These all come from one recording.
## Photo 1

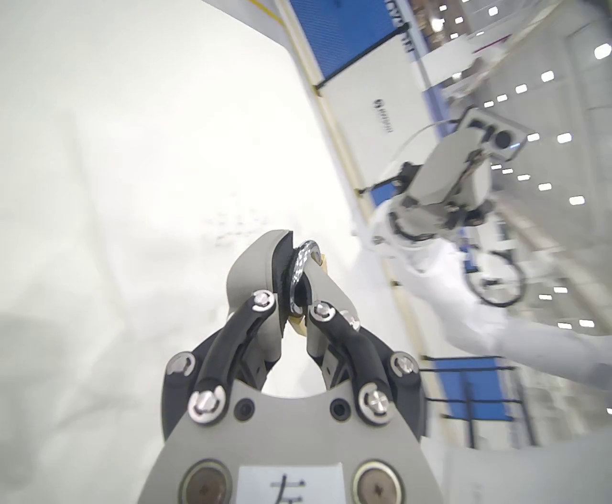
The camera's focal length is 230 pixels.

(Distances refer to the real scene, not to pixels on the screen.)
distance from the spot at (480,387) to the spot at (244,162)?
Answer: 450.1cm
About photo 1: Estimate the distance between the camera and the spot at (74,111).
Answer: 17.2cm
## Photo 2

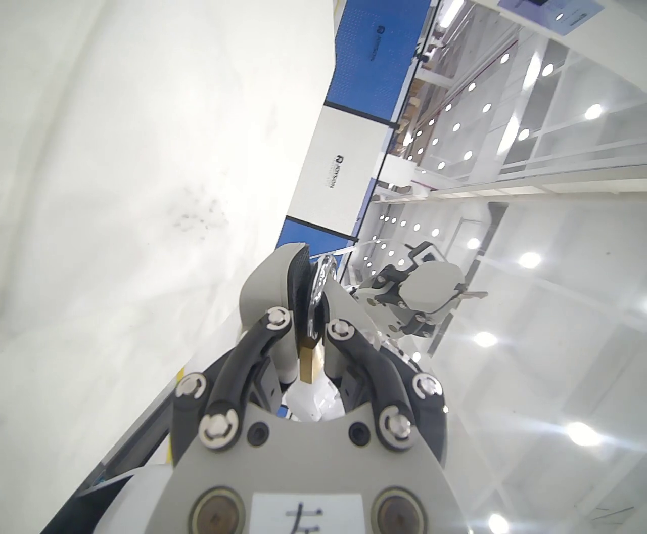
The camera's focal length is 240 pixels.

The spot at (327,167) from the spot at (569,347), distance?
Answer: 633.2cm
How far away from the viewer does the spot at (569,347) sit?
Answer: 477.2cm
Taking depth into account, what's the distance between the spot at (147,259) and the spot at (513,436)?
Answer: 844.4cm
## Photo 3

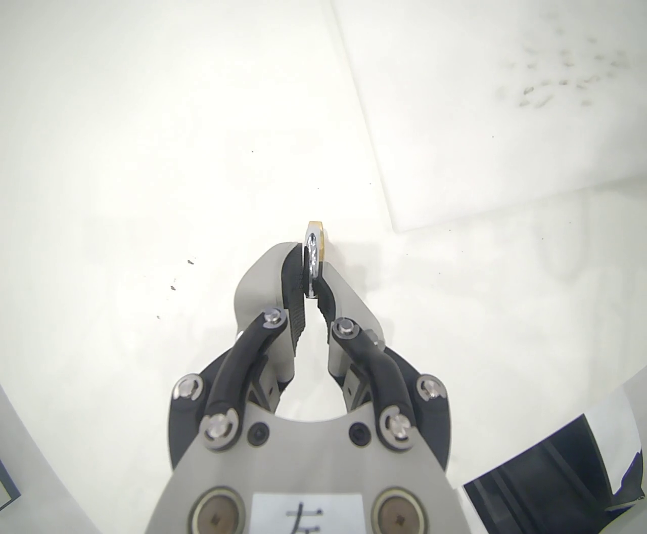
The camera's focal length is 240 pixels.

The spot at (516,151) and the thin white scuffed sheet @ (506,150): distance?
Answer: 0.7cm
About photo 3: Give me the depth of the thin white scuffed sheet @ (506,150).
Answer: 15.6cm
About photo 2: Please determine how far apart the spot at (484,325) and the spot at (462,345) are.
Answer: 98.4cm
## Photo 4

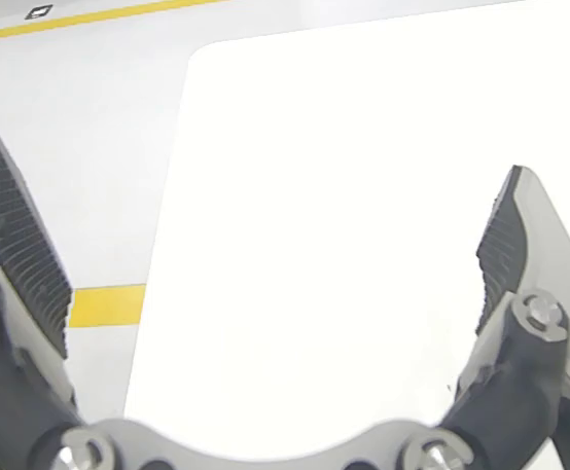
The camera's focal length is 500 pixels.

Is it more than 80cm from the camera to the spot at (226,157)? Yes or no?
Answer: No
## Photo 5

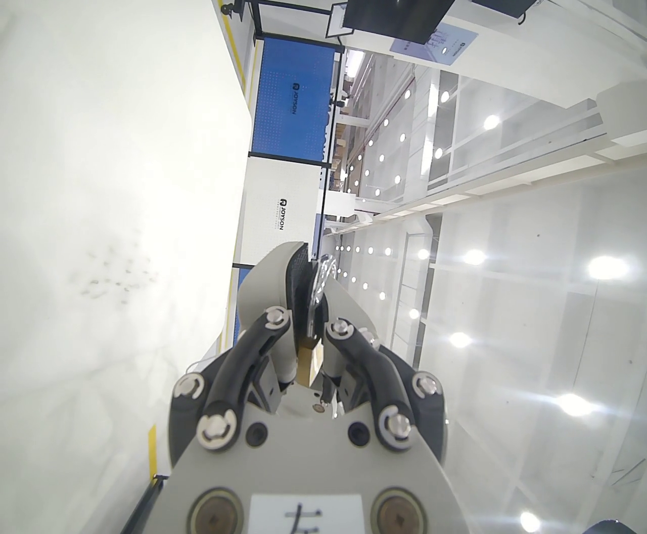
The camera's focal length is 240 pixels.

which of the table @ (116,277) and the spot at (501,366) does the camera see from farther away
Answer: The spot at (501,366)
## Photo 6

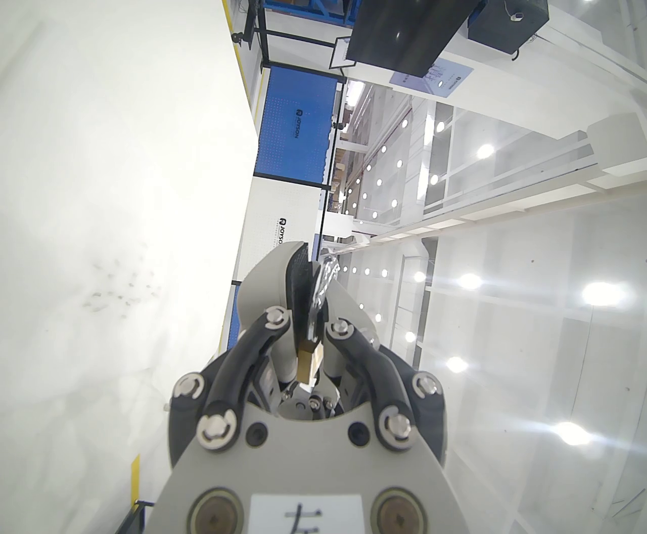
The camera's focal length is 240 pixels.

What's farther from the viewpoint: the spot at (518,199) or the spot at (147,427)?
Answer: The spot at (518,199)
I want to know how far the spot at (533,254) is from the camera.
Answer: 531.5cm
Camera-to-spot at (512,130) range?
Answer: 525.8cm
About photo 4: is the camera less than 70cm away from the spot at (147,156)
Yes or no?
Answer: No
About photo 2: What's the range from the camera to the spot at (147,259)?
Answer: 18.0cm
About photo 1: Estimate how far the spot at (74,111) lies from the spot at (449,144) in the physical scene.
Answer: 30.1cm
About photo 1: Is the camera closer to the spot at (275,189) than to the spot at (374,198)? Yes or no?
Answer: Yes
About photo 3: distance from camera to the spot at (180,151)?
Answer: 16.7cm
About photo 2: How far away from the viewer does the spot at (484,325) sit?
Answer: 685.3cm
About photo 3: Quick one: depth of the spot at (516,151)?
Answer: 15.6cm
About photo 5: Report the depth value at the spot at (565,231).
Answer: 470.8cm
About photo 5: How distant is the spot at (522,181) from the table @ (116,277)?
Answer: 682.8cm
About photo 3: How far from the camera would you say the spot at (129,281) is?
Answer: 17.6cm
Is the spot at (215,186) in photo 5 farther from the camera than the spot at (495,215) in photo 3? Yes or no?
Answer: Yes
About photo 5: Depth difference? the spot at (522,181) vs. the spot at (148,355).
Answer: 461.6cm
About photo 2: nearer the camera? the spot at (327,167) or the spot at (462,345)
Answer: The spot at (327,167)
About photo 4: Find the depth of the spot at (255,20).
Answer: 186.7cm
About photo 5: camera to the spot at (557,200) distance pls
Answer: 484.5cm
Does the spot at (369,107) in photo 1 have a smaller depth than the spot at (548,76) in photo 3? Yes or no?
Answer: No
